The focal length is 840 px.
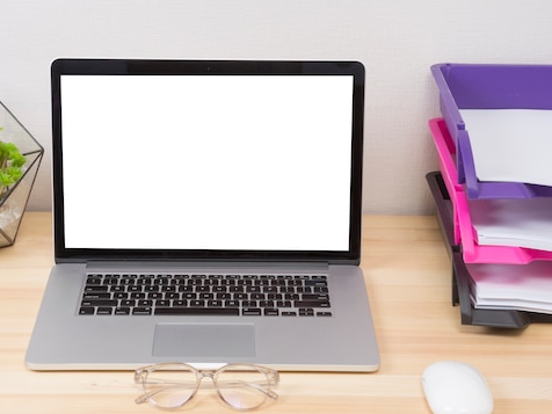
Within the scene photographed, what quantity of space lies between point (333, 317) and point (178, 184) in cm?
27

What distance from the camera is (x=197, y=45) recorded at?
1180 millimetres

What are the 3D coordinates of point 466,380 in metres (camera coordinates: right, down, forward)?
(0.19, 0.17, 0.84)

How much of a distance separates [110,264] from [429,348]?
420 millimetres

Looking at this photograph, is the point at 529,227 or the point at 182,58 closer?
the point at 529,227

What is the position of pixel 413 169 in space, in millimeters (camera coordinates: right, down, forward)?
(205, -55, 1255)

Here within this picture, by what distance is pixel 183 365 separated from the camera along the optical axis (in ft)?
2.91

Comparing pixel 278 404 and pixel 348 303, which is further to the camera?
pixel 348 303

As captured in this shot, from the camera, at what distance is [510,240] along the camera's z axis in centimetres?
96

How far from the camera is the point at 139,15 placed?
1161mm

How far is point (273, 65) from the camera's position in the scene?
1.06 m

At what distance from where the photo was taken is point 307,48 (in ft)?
3.88

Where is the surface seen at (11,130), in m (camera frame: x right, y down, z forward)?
(-0.37, -0.11, 1.17)

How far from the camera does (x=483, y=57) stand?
1194mm

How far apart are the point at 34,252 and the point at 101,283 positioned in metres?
0.16

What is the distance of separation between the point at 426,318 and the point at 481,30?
0.43 metres

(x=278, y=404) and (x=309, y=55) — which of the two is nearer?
(x=278, y=404)

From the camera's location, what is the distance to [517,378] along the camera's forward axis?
898mm

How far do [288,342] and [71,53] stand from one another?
54 cm

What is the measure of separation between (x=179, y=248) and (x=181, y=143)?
0.45ft

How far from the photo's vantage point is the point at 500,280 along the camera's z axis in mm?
1001
